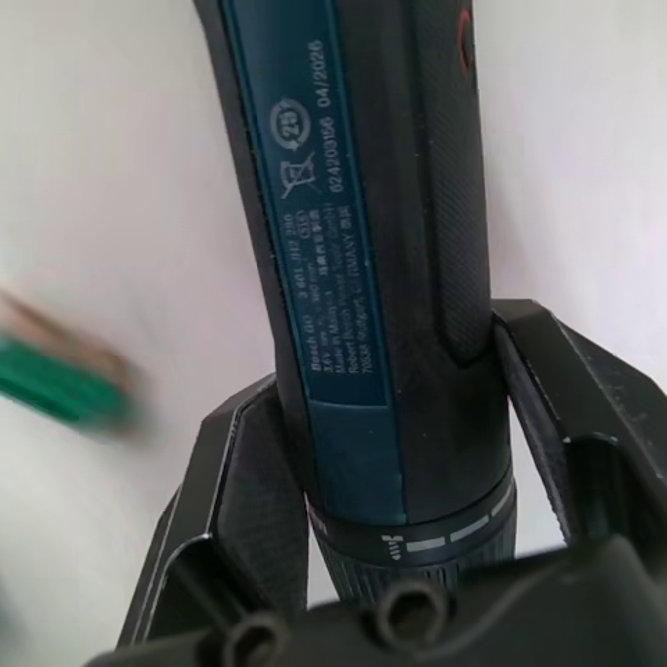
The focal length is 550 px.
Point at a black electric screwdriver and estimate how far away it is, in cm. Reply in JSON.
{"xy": [350, 96], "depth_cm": 5.9}
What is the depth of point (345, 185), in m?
0.062
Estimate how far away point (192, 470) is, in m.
0.071
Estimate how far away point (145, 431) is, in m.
0.142
